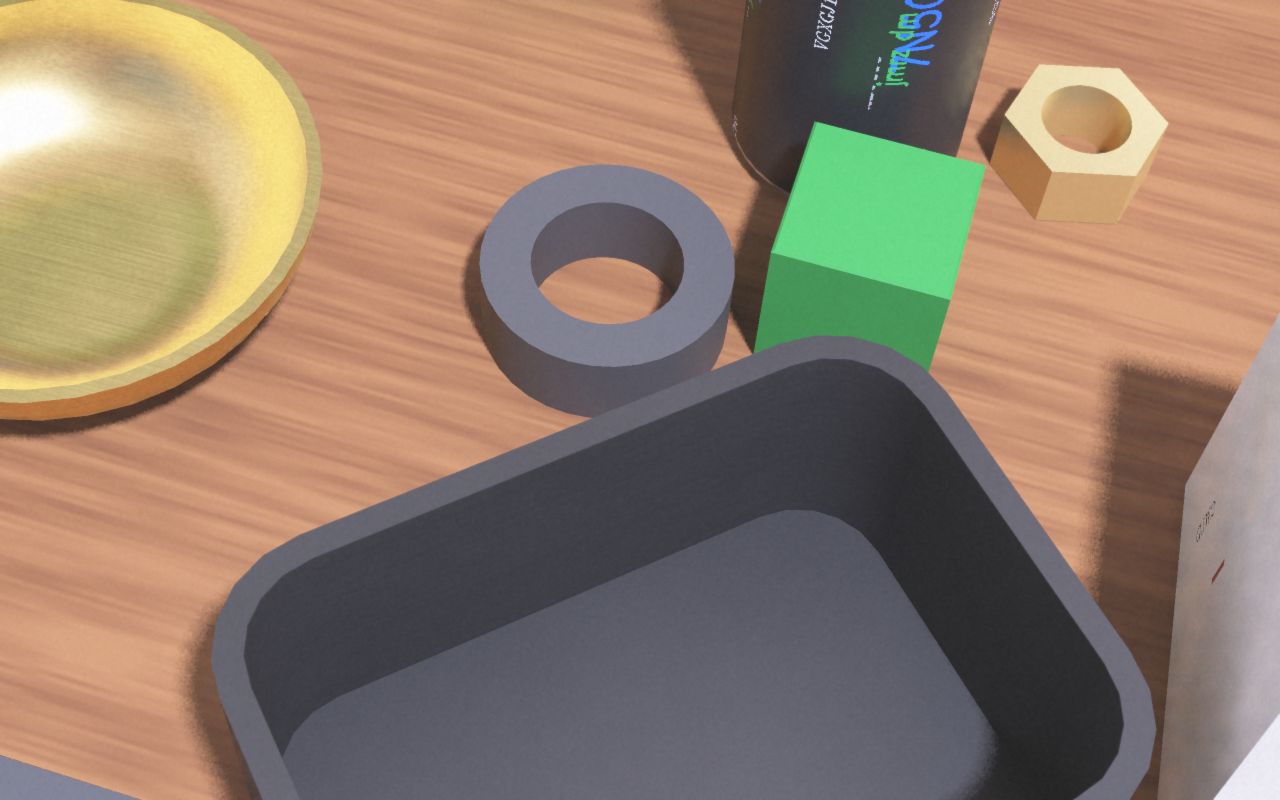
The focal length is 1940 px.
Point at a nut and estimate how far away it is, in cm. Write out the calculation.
Position in the image: (1089, 118)
Opposite edges: (1032, 215), (1121, 71)
Size in pixels = √((1121 - 1032)² + (215 - 71)²) = 169 px
Physical size ≈ 4.0 cm
Depth = focal length · physical size / size in pixels = 1940 · 4.0 / 169 = 45.9 cm
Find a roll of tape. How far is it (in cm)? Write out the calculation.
Position in the image: (605, 228)
Opposite edges: (483, 330), (726, 234)
Size in pixels = √((726 - 483)² + (330 - 234)²) = 261 px
Physical size ≈ 5.5 cm
Depth = focal length · physical size / size in pixels = 1940 · 5.5 / 261 = 40.9 cm
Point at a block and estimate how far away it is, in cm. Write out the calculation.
Position in the image: (869, 244)
Opposite edges: (777, 235), (955, 281)
Size in pixels = √((955 - 777)² + (281 - 235)²) = 184 px
Physical size ≈ 3.6 cm
Depth = focal length · physical size / size in pixels = 1940 · 3.6 / 184 = 38.0 cm
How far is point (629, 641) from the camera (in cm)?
37.2
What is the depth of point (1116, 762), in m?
0.305
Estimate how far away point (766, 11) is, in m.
0.401
